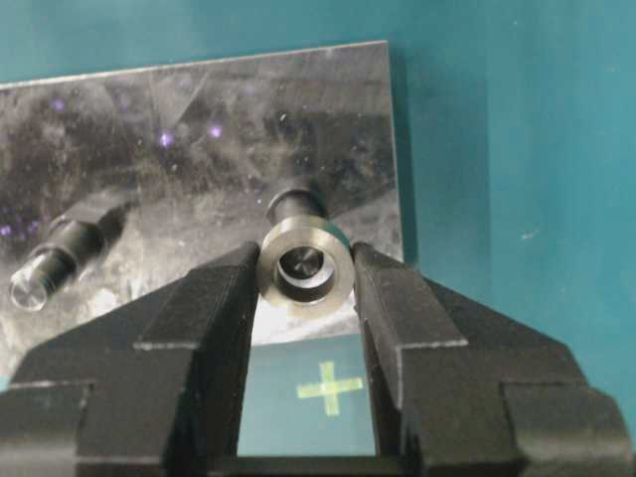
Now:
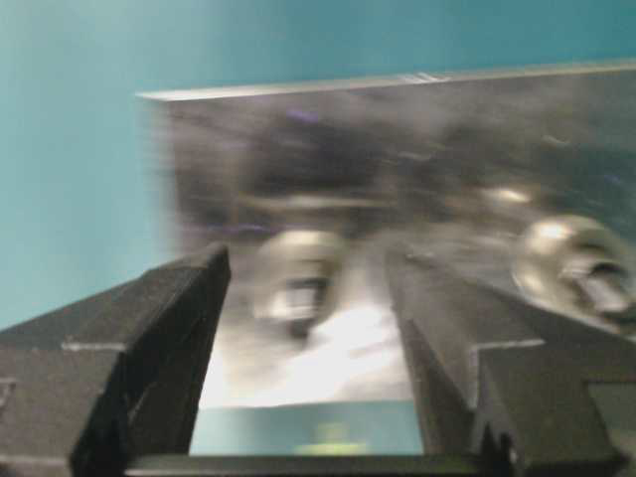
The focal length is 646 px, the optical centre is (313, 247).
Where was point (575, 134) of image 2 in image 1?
[300, 109]
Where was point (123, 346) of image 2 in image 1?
on the gripper
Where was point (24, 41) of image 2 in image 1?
out of view
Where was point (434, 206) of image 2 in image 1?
[188, 179]
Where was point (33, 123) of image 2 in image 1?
out of view
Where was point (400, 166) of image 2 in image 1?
[153, 146]
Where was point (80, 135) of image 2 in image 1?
out of view
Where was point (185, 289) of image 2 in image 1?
on the gripper
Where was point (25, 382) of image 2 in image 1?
on the gripper
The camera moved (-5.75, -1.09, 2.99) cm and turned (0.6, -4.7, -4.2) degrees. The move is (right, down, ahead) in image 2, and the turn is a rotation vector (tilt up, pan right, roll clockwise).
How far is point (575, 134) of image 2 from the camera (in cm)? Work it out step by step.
Match in image 1: (300, 109)
Lens distortion: small
Without the rotation = (300, 109) rotated by (-0.6, 4.7, 4.2) degrees = (363, 117)
Parallax in x = 363 − 575 = -212 px
Pixels from centre = 363 − 313 = 50 px
Depth = (focal length × move right − pixels from centre × move ahead) ÷ parallax = (646 × (-5.75) − 50 × 2.99) ÷ (-212) = (-3714.5 − 149.5) ÷ (-212) = -3864 ÷ (-212) = 18.2 cm
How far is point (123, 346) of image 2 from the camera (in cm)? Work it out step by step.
Match in image 1: it moves with the camera, so can't triangulate
Estimated depth ≈ 8.8 cm
